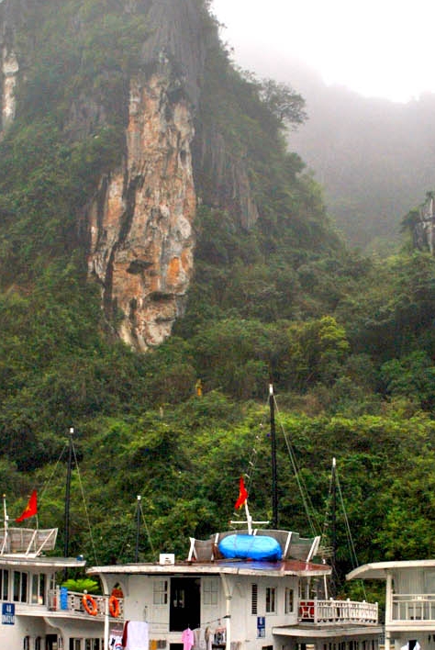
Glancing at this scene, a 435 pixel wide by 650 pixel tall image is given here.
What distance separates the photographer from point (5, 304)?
6514 cm

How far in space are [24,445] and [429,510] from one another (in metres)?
24.2

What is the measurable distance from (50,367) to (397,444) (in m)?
23.0

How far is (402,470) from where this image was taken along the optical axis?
141ft

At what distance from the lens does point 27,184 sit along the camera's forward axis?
72.7 m

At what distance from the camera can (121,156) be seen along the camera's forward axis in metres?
70.4

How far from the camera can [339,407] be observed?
55975 millimetres

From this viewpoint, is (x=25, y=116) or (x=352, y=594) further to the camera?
(x=25, y=116)

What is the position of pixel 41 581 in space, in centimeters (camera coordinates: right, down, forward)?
(-408, 594, 2704)

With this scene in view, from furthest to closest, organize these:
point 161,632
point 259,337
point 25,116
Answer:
point 25,116
point 259,337
point 161,632

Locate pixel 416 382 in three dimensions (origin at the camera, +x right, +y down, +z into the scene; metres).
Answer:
(9.80, 2.83, 58.06)

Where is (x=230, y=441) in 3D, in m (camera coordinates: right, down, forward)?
(0.53, 4.60, 46.59)

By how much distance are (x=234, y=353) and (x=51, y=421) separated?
11.1 metres

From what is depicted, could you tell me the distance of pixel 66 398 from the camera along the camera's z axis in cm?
5927

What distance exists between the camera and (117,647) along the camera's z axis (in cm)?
2319

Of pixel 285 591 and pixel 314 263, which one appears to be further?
pixel 314 263

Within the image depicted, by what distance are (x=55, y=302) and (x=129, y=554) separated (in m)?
26.5

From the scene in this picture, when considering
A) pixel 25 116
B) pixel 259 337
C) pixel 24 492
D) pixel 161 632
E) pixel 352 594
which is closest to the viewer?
pixel 161 632

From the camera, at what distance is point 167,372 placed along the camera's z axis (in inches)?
2470

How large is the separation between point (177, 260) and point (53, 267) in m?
7.29

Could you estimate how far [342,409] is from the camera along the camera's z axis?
55.2 meters

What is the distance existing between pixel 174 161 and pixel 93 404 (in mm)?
18750

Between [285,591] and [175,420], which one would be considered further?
[175,420]
